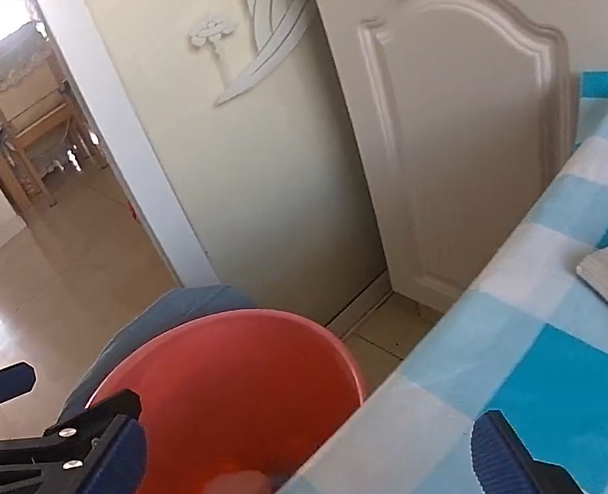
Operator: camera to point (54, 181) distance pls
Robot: Approx. 244.8 cm
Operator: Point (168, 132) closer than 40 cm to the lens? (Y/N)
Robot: N
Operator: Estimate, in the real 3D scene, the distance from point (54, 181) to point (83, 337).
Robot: Approx. 153.3 cm
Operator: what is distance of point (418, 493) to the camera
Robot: Approx. 14.0 cm
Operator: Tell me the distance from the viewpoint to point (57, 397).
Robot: Approx. 113.6 cm
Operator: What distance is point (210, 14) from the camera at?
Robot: Approx. 58.7 cm
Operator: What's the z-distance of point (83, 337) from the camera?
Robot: Approx. 130.3 cm
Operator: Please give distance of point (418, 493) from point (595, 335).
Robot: Approx. 9.7 cm
